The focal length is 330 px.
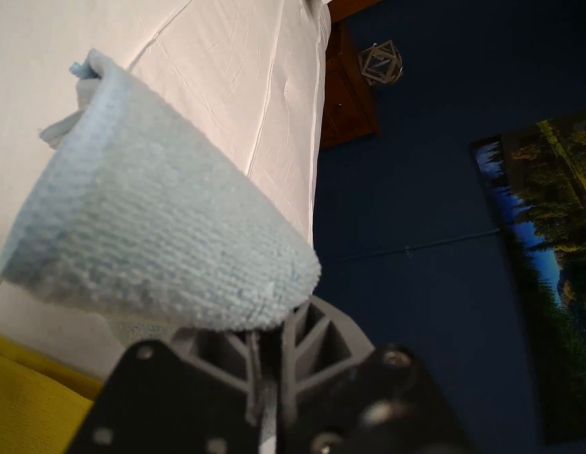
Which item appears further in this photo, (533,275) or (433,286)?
(433,286)

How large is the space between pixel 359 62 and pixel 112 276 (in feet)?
6.464

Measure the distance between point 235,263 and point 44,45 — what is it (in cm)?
28.3

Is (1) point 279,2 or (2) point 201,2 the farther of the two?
(1) point 279,2

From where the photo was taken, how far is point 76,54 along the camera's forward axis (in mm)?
252

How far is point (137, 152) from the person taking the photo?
2.86 inches

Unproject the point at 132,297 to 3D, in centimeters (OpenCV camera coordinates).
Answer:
(-3.9, 1.8, 7.7)

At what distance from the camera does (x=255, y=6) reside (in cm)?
63.9

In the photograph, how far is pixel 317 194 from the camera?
1.789 metres

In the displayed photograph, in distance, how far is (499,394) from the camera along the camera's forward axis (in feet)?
2.948

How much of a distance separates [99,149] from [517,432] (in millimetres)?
1154

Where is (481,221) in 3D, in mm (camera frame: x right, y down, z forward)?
(715, -16, 1232)

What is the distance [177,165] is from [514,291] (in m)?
1.227

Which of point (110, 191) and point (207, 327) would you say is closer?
point (110, 191)

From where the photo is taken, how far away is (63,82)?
23.6 centimetres

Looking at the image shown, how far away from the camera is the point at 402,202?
4.848 feet

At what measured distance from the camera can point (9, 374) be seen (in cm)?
14.9

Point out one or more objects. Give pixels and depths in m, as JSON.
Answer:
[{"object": "pale blue towel", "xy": [145, 231], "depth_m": 0.074}]
